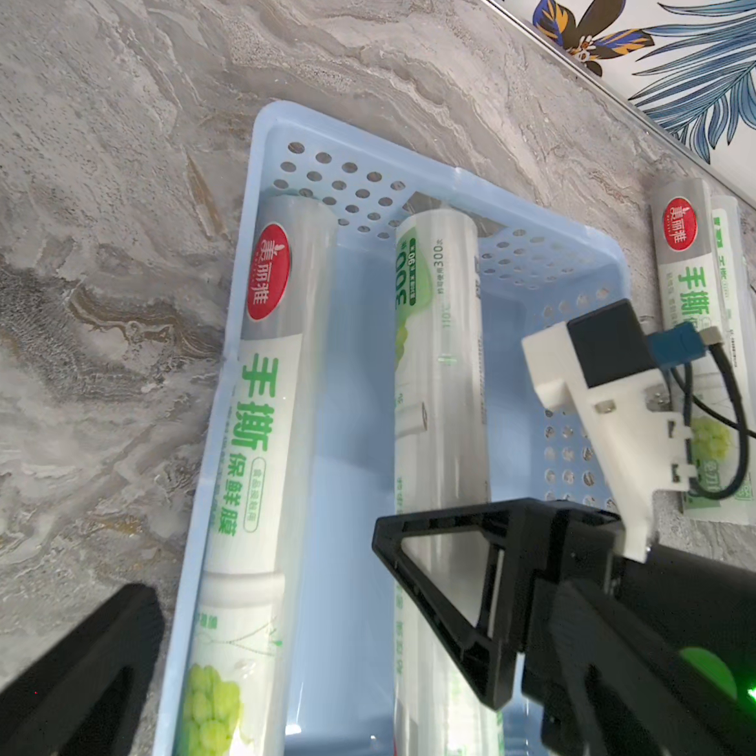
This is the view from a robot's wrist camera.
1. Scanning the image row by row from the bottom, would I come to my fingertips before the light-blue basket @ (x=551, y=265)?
yes
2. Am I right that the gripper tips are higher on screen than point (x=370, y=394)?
no
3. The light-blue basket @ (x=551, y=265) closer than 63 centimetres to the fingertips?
yes
